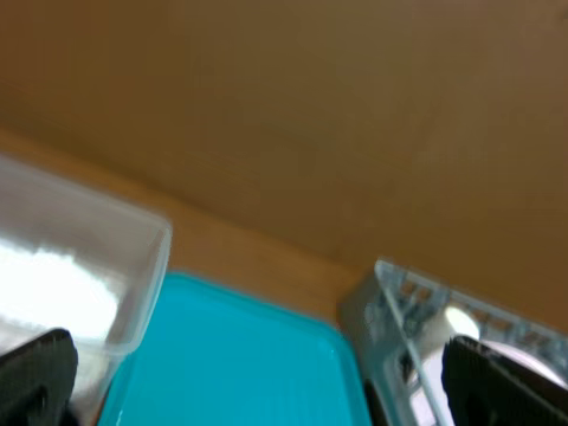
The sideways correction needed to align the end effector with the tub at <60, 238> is 230 millimetres to the left.
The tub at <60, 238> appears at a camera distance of 437 millimetres.
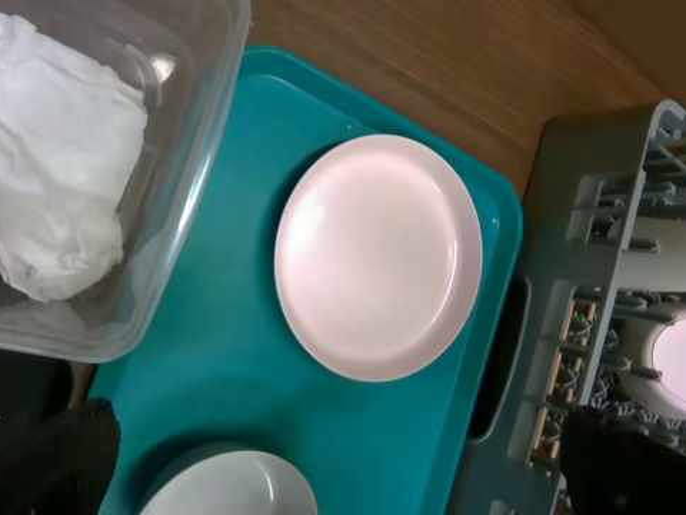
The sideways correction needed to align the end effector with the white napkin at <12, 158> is 165 millimetres to the left.
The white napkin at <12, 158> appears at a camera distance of 231 millimetres.
